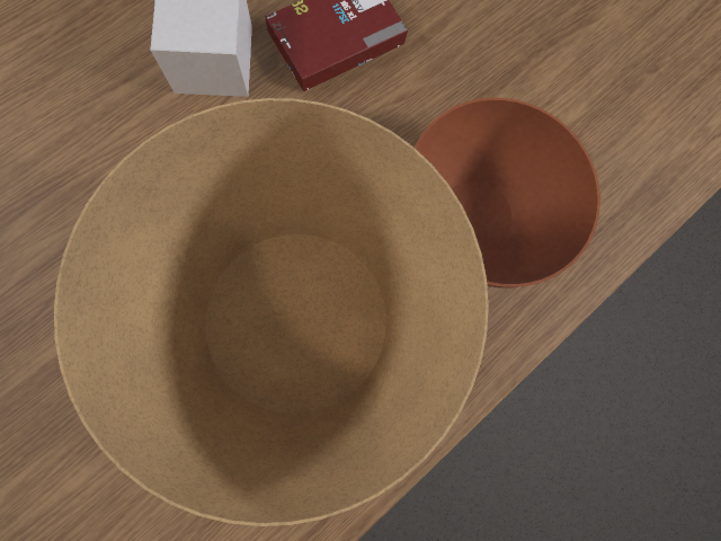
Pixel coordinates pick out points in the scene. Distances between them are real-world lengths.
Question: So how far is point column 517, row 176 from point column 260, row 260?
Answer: 25.9 centimeters

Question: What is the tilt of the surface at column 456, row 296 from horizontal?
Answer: 84°

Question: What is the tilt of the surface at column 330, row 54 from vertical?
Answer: 90°

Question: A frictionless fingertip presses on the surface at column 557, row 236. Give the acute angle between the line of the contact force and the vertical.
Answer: 58°

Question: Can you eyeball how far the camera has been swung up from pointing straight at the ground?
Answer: 11°

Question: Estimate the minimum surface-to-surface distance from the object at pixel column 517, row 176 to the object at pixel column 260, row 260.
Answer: 1.9 centimeters

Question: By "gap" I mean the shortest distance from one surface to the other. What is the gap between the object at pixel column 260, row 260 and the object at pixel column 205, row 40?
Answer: 13.0 centimeters

